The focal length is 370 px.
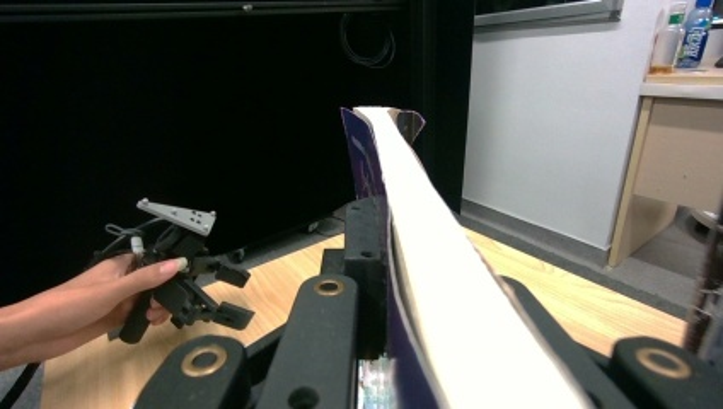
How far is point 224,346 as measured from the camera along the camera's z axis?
0.200 ft

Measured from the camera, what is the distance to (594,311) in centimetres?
43.3

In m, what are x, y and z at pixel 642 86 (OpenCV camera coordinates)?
(0.925, -0.389, 1.205)

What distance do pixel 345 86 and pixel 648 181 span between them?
119.1cm

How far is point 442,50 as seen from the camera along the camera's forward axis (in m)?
1.508

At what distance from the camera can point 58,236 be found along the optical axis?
1.155 metres

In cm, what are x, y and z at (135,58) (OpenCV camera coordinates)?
(-67.5, -43.9, 110.5)

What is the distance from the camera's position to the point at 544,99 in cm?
147.7

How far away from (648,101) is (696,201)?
360mm

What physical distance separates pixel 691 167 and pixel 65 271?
6.734 ft

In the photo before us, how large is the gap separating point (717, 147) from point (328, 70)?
132.3cm

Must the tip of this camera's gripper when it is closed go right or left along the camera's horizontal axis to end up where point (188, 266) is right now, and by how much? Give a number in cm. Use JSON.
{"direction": "left", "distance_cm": 19.6}

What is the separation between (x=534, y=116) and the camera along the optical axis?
1.532 meters

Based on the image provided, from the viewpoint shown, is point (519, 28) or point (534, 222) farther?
point (534, 222)

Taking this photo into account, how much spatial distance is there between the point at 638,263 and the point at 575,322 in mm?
1398

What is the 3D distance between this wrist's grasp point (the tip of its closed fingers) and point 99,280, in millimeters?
378

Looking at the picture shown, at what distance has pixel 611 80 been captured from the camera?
127.4 cm

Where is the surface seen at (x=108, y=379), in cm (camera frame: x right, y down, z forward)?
(-26.9, 18.7, 39.3)

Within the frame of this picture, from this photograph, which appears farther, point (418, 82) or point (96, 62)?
point (418, 82)

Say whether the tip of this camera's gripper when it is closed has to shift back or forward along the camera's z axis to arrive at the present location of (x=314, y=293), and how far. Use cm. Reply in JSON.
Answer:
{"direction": "back", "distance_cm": 4.1}

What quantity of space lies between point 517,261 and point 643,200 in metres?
1.246

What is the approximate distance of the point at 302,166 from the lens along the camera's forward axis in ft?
5.296

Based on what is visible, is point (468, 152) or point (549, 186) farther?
point (468, 152)

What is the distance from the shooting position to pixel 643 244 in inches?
63.04

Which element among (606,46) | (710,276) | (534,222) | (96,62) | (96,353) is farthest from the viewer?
(534,222)

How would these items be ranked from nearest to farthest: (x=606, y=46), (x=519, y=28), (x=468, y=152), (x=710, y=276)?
1. (x=710, y=276)
2. (x=606, y=46)
3. (x=519, y=28)
4. (x=468, y=152)

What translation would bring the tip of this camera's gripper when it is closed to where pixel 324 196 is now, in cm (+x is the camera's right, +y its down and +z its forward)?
(-17.5, -4.3, 164.6)
